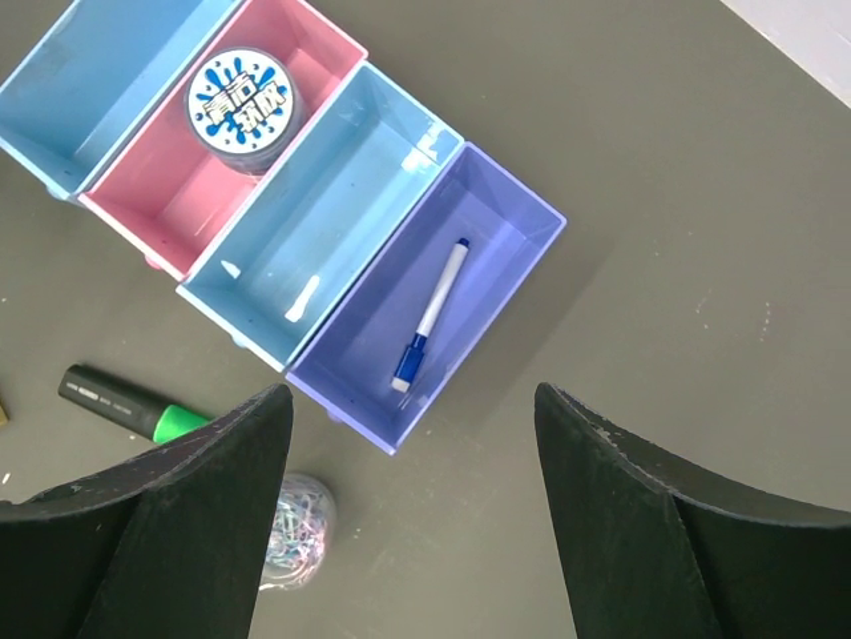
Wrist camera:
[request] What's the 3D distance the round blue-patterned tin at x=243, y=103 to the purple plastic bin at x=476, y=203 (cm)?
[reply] approximately 16.2cm
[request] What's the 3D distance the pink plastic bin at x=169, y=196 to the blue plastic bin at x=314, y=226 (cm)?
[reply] approximately 10.1cm
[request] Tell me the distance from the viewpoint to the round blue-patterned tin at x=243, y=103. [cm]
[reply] approximately 29.4cm
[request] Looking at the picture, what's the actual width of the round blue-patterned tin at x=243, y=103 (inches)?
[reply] approximately 2.5in
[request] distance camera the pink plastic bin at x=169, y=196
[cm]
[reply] approximately 35.5cm
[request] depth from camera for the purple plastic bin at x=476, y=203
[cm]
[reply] approximately 36.7cm
